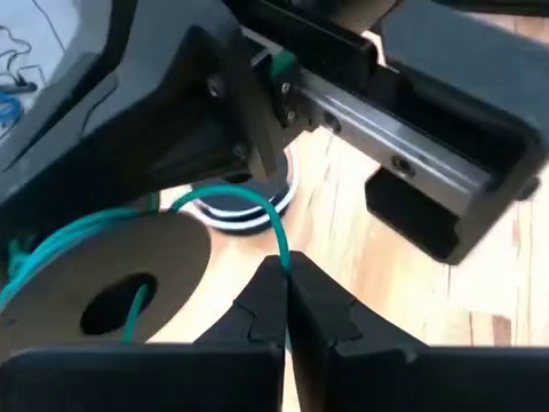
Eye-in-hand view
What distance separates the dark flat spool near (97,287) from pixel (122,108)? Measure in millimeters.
~52 mm
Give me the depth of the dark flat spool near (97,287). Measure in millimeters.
~104 mm
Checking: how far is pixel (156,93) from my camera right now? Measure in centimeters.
~8.7 cm
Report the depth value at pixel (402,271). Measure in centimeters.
~23.7 cm
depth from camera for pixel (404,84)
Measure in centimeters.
~8.9 cm
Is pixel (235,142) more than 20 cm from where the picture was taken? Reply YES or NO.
NO
